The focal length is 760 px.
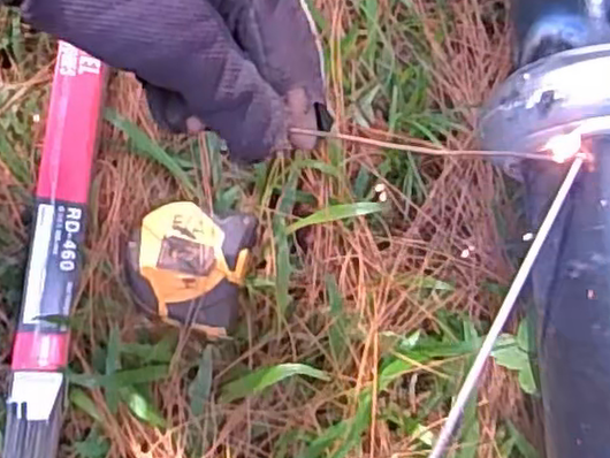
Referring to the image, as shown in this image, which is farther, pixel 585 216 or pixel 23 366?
pixel 23 366

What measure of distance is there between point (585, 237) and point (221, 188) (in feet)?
0.856

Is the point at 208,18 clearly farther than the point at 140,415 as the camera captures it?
No

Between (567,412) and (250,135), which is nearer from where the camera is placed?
(250,135)

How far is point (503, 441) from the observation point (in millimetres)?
479

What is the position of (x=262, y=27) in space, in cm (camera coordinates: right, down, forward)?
(-1.7, -8.0, 29.8)

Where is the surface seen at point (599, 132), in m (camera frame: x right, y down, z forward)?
(0.140, -0.046, 0.356)

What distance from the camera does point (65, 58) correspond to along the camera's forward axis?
1.671ft

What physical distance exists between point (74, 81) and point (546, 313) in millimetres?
337

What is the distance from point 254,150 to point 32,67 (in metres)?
0.306

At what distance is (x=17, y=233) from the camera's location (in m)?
0.508

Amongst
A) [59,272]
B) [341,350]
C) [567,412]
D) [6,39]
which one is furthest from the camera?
[6,39]

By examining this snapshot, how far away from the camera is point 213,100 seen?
295 mm

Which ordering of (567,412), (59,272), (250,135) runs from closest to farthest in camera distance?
1. (250,135)
2. (567,412)
3. (59,272)

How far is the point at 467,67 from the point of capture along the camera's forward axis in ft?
1.793

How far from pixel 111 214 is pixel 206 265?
85mm

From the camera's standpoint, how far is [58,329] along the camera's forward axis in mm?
478

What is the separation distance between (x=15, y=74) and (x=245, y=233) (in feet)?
0.696

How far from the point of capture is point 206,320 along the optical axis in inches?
18.81

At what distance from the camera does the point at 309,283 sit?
49.9 cm

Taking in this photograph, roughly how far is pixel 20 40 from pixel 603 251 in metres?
0.418

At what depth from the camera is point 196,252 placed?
0.486 metres

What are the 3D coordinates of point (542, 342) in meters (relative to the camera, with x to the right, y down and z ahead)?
(0.118, 0.056, 0.376)
